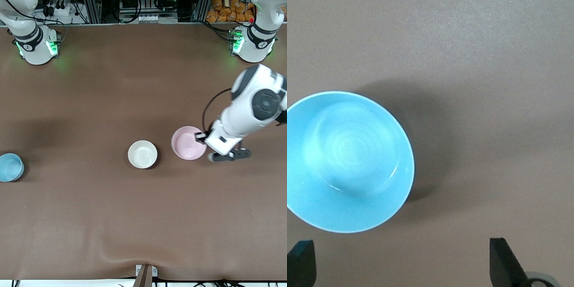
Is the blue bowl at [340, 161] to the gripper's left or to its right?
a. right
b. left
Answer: b
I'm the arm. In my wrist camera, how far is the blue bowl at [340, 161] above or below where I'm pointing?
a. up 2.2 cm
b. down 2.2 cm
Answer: a
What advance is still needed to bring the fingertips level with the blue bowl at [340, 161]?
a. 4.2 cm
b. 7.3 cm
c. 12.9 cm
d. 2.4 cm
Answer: c
